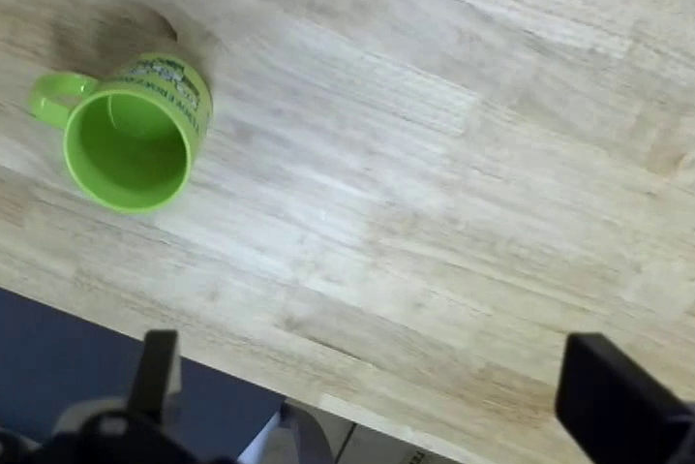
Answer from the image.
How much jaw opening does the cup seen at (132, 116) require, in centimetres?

10

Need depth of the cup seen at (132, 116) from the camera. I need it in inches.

21

